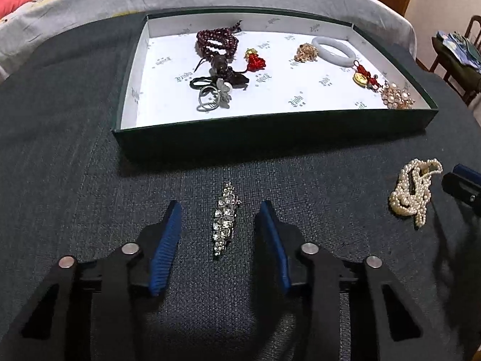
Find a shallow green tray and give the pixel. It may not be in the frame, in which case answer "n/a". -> column 275, row 131
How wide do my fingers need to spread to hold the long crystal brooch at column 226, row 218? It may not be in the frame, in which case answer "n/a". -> 1.2 cm
